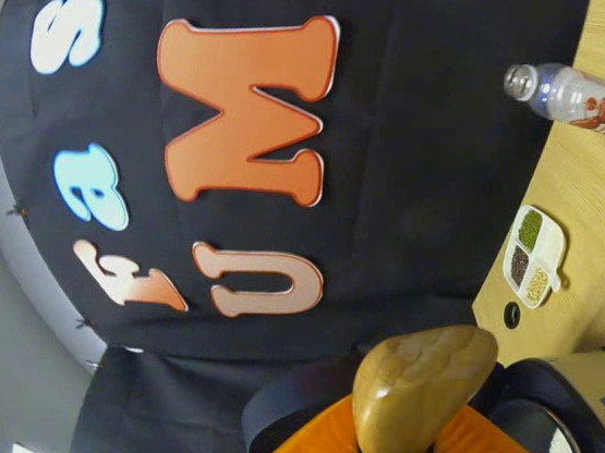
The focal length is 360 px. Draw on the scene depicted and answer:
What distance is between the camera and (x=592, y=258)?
353 millimetres

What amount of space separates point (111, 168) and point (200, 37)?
0.350m

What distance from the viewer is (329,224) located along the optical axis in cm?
66.0

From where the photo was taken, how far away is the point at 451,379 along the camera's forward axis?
7.3 centimetres

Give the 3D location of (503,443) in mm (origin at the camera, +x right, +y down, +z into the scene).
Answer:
(56, 78, 74)

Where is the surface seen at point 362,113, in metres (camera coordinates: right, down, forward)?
(0.086, -0.200, 0.512)

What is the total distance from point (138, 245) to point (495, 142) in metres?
0.782

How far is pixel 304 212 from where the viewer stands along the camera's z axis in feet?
2.138

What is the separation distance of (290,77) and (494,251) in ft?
1.840

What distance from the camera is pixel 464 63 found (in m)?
0.425

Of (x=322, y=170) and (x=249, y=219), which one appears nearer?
(x=322, y=170)

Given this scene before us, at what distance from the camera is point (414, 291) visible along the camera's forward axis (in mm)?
749

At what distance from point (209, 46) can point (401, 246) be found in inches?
21.60

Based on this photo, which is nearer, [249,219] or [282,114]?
[282,114]

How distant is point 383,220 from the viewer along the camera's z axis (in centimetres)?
64.1

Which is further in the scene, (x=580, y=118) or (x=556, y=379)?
(x=580, y=118)

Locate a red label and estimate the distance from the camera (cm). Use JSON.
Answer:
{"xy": [587, 102], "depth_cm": 21.4}

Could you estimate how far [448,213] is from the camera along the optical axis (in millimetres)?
615
